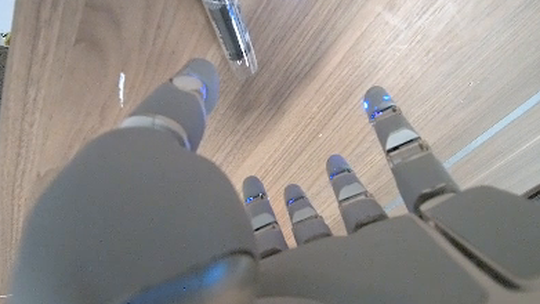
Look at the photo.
(1) Taking 30 cm as the threshold, is the point at <206, 18> beyond it from the camera?
Solution: no
(2) Taking 50 cm as the threshold, is the point at <249, 143> beyond it from the camera?
Solution: no
(3) Taking 9 cm as the threshold, is the point at <176, 40> beyond it from the camera?
Solution: yes
(4) Taking 14 cm as the threshold, is the point at <252, 172> beyond it from the camera?
Solution: yes
(5) Taking 42 cm as the threshold, is the point at <205, 32> beyond it from the camera?
Solution: no
(6) Taking 13 cm as the threshold, is the point at <348, 49> beyond it from the camera?
Solution: yes
(7) How far back from the lens is the point at <377, 14>, in centimeters? A rough figure will do.
Solution: 23 cm
